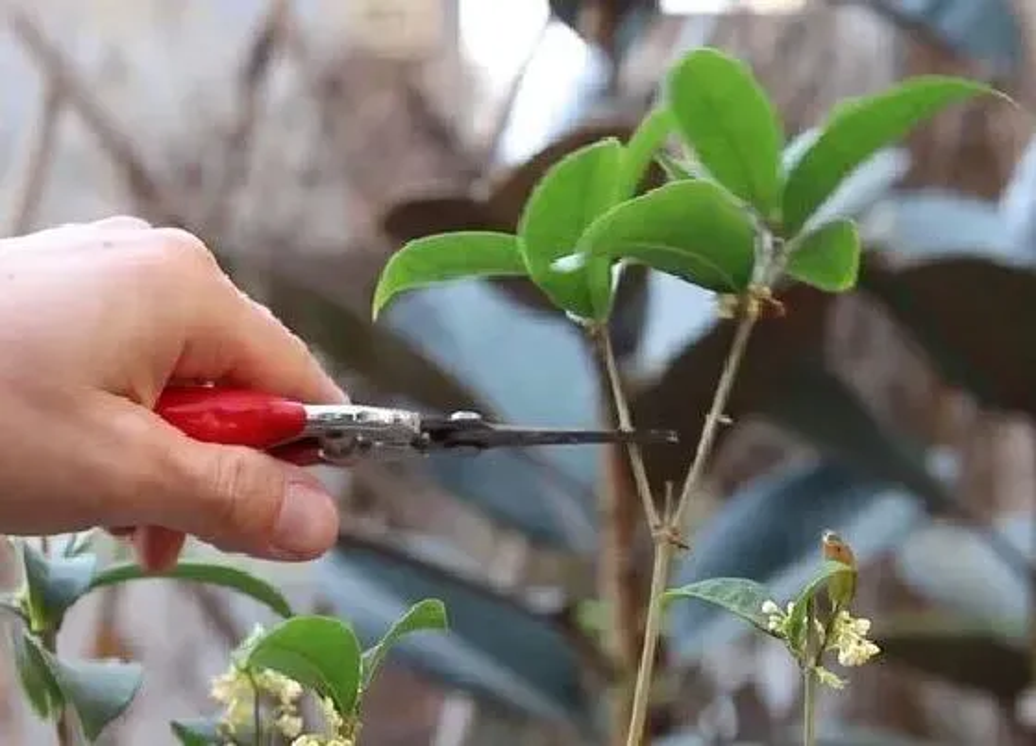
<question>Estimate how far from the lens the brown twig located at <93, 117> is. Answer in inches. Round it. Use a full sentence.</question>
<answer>From the viewpoint of this photo, the brown twig located at <93, 117> is 47 in away.</answer>
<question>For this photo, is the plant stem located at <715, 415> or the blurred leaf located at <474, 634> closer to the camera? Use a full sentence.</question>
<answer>For the plant stem located at <715, 415> versus the blurred leaf located at <474, 634>, closer to the camera is the plant stem.</answer>
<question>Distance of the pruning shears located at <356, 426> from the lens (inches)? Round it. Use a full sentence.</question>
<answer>From the viewpoint of this photo, the pruning shears located at <356, 426> is 25 in away.</answer>
